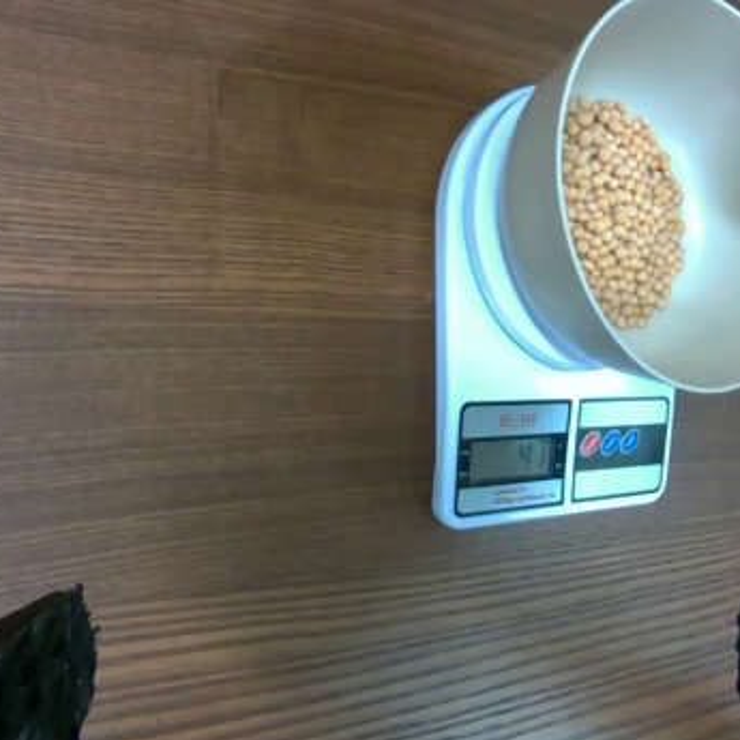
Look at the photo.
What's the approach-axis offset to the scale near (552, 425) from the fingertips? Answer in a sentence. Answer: Looking down the gripper's axis, the fingertips are behind the scale near (552, 425) by 236 millimetres.
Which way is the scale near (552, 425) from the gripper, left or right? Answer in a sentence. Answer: To line up with the scale near (552, 425), the gripper must shift right.
